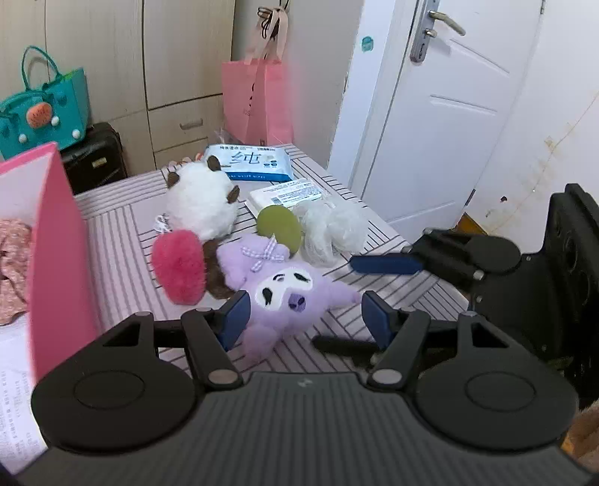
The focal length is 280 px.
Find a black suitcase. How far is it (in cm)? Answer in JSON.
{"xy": [92, 162], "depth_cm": 63.0}
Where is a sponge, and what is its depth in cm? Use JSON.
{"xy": [275, 220], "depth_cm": 26.4}
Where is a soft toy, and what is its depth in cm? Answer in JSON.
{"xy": [290, 294], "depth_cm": 20.4}
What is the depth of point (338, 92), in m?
0.549
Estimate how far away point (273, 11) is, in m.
0.574
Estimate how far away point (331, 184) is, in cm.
38.0
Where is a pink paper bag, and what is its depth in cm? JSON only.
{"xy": [254, 83], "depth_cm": 69.4}
